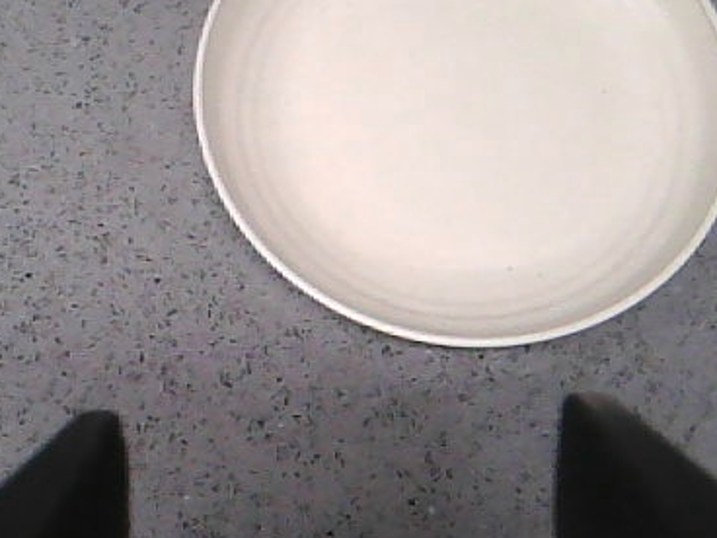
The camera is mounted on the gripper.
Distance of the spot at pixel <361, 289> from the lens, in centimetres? About 33.2 cm
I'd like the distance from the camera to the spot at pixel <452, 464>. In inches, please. About 12.9 in
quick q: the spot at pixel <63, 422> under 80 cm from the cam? Yes
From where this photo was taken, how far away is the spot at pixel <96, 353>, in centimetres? About 33.9 cm
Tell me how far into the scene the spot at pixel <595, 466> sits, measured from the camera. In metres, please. About 0.107 m
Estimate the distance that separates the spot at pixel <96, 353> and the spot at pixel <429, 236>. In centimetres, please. About 12.4 cm
